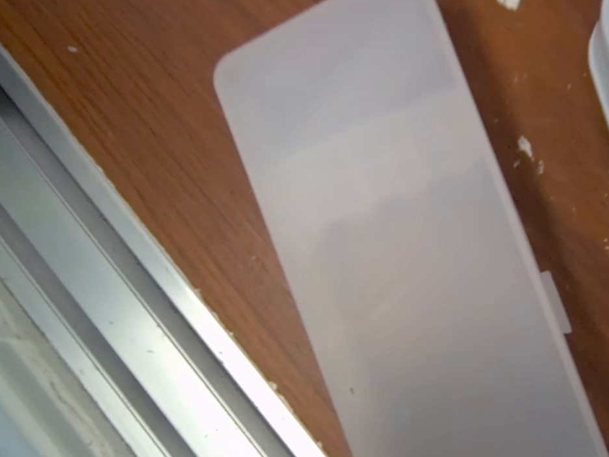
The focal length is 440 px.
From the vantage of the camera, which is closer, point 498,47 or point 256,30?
point 498,47

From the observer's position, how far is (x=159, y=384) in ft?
0.605

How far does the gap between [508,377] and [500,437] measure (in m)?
0.018

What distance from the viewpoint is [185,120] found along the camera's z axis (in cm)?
19.0

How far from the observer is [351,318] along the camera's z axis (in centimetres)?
14.2

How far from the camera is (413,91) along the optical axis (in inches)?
5.45

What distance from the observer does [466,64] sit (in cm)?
14.6

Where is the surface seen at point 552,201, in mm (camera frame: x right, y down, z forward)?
(80, -9, 129)

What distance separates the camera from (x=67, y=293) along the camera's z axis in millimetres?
205

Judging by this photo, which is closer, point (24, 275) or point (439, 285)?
point (439, 285)

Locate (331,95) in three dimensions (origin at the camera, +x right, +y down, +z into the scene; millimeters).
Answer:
(10, -40, 150)

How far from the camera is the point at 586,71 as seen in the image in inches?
5.06

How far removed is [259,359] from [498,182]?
103 mm

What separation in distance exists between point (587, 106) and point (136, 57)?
0.168m

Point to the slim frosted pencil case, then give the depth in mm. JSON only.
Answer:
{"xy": [414, 266], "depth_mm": 134}

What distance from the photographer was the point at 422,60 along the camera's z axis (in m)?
0.138

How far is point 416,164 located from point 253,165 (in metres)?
0.055
